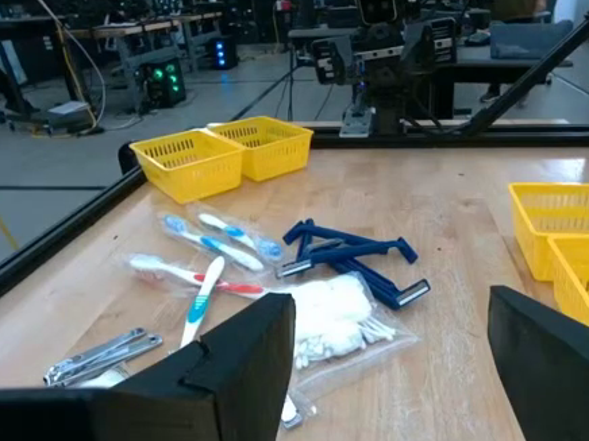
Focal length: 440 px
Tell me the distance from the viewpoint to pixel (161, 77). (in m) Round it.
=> Depth: 4.69 m.
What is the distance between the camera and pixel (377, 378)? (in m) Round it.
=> It's 0.30 m away.
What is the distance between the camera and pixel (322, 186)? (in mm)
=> About 613 mm from the camera.
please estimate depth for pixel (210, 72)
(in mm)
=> 5695 mm from the camera.
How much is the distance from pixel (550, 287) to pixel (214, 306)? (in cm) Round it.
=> That's roughly 30 cm.
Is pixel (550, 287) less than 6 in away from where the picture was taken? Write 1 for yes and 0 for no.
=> 0
